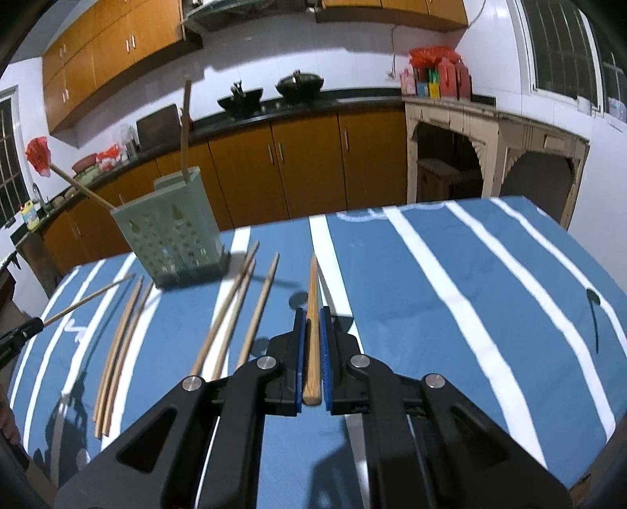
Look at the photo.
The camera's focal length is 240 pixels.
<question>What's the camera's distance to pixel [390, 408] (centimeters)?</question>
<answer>5.5 centimeters.</answer>
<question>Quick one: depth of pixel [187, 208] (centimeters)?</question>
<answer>25.4 centimeters.</answer>
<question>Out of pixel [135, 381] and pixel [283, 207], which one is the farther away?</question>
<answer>Pixel [283, 207].</answer>
